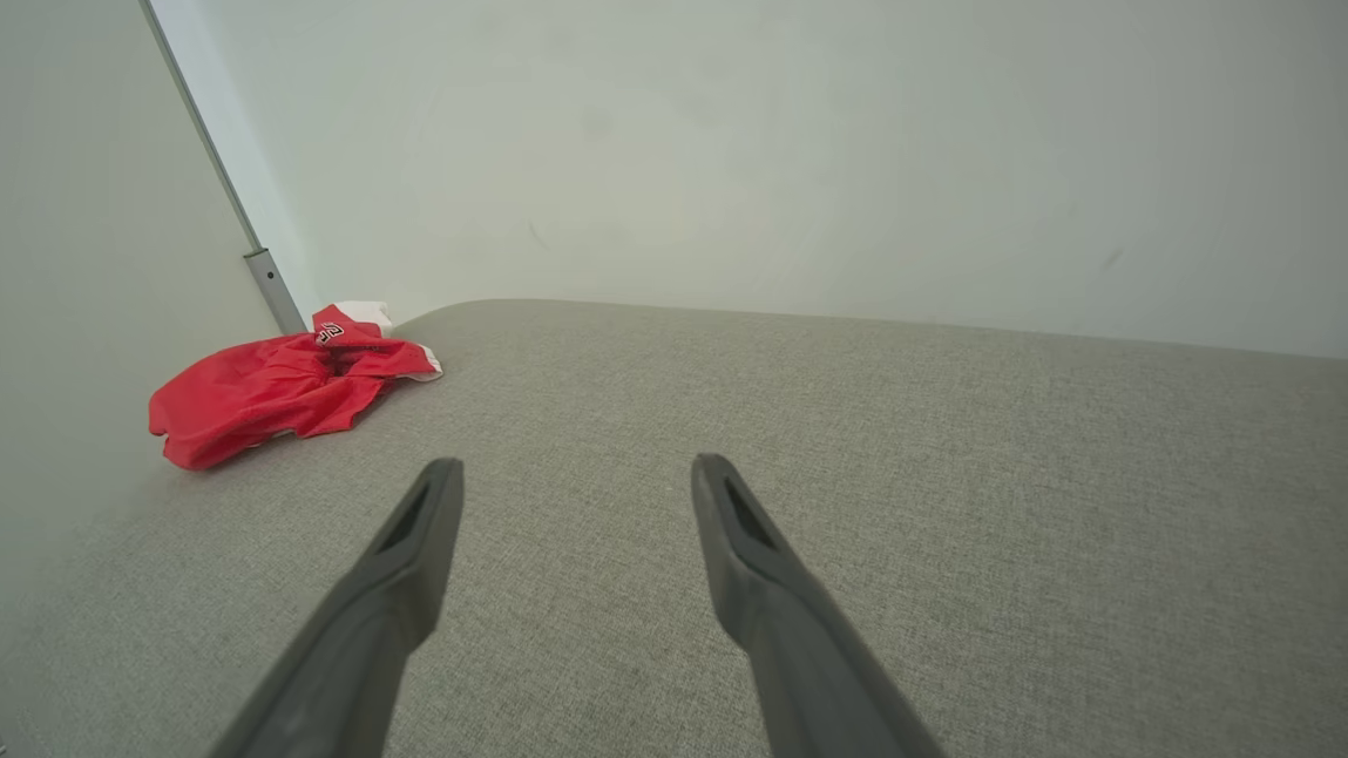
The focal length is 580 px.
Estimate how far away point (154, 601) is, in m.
0.297
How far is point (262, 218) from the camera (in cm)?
98.9
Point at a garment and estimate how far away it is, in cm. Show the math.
Pixel: (275, 392)
Edges: (166, 437), (408, 341)
Size in pixels = √((408 − 166)² + (437 − 341)²) = 260 px
Physical size ≈ 16.7 cm
Distance from the camera = focal length × physical size / size in pixels = 580 × 16.7 / 260 = 37.3 cm
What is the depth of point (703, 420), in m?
0.298
